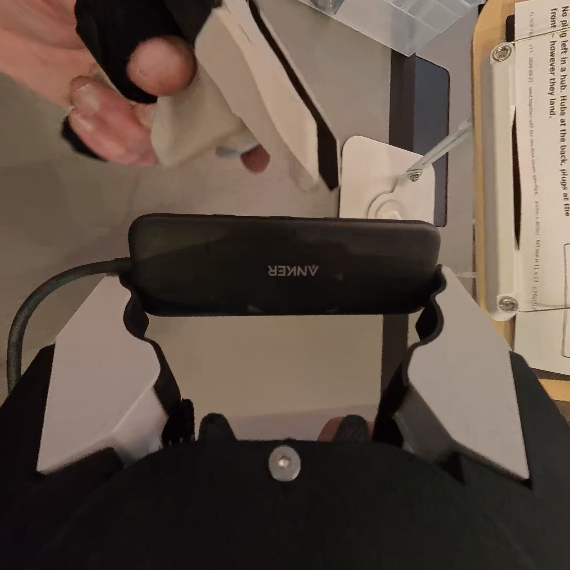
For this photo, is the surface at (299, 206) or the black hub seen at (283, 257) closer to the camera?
the black hub seen at (283, 257)
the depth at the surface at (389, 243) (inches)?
4.1 inches
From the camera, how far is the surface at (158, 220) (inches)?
3.8 inches
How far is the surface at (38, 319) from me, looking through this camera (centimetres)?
24.3 centimetres
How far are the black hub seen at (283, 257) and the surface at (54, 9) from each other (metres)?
0.130 metres
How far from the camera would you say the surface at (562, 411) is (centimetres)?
188.0 centimetres
